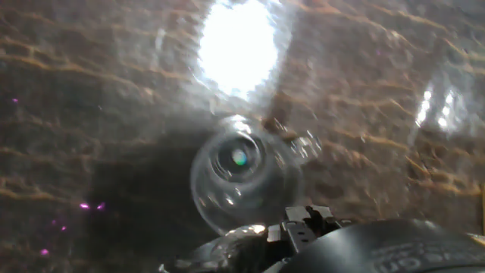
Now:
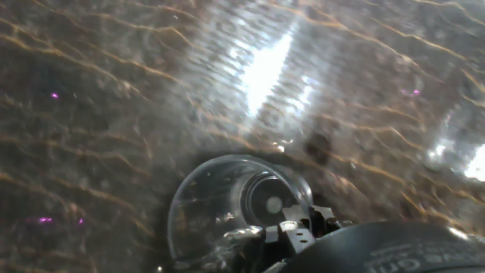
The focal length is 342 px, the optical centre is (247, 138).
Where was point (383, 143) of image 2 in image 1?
[385, 115]
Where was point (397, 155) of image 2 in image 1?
[398, 123]
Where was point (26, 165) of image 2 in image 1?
[62, 179]
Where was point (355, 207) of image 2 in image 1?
[366, 173]
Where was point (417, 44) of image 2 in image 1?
[403, 20]
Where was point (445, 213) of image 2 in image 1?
[446, 170]
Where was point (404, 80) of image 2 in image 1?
[396, 54]
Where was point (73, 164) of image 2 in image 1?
[107, 171]
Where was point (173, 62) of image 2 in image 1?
[187, 64]
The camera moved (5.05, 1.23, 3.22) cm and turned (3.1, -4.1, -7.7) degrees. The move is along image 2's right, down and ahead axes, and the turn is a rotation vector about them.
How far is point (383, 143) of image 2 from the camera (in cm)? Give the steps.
In image 1: (385, 115)
Lens distortion: small
With the camera's turn undone = (385, 115) rotated by (-3.1, 4.1, 7.7) degrees = (415, 154)
Parallax in x = 415 - 383 = 32 px
Pixels from centre = 415 - 247 = 168 px
Depth = (focal length × move right - pixels from centre × move ahead) / parallax = (342 × 5.05 - 168 × 3.22) / 32 = (1727.1 - 540.96) / 32 = 1186.14 / 32 = 37.1 cm
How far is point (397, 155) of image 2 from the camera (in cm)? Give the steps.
In image 1: (398, 123)
Lens distortion: small
With the camera's turn undone = (398, 123) rotated by (-3.1, 4.1, 7.7) degrees = (428, 164)
Parallax in x = 428 - 397 = 31 px
Pixels from centre = 428 - 247 = 181 px
Depth = (focal length × move right - pixels from centre × move ahead) / parallax = (342 × 5.05 - 181 × 3.22) / 31 = (1727.1 - 582.82) / 31 = 1144.28 / 31 = 36.9 cm
